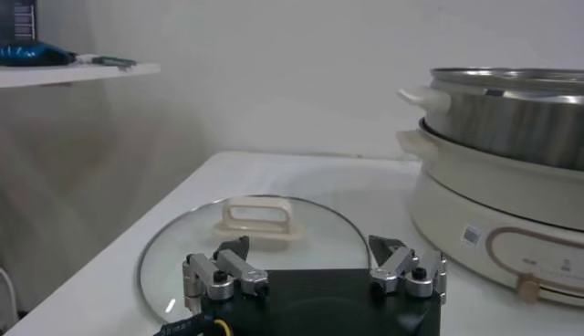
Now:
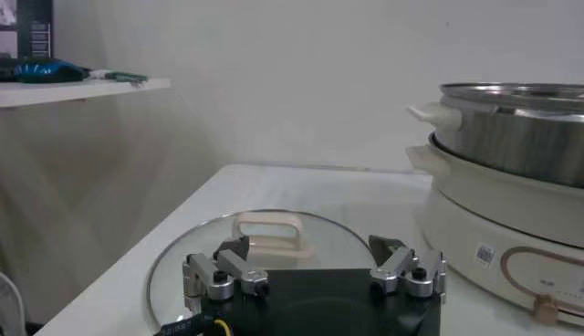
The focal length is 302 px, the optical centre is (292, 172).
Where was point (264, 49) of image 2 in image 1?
[255, 34]
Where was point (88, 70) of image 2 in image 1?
[75, 55]
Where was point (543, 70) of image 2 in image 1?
[534, 56]
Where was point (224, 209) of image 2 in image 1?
[215, 195]
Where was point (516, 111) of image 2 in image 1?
[505, 93]
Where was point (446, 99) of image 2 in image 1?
[436, 82]
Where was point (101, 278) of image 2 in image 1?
[92, 263]
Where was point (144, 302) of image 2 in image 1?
[135, 288]
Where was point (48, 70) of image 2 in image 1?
[32, 53]
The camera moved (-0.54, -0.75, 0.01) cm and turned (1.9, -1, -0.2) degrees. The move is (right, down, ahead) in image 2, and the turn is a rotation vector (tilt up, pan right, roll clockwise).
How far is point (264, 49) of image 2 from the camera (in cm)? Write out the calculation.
Match in image 1: (255, 34)
Lens distortion: small
Without the rotation = (255, 34) rotated by (-1.9, 1, 0.2) degrees = (261, 46)
Parallax in x = 261 − 264 = -3 px, too small to triangulate
Depth ≈ 69.5 cm
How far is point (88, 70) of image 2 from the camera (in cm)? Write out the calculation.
Match in image 1: (75, 55)
Lens distortion: small
Without the rotation = (75, 55) rotated by (-1.9, 1, 0.2) degrees = (86, 67)
Parallax in y = 67 − 70 = -3 px, too small to triangulate
Depth ≈ 64.4 cm
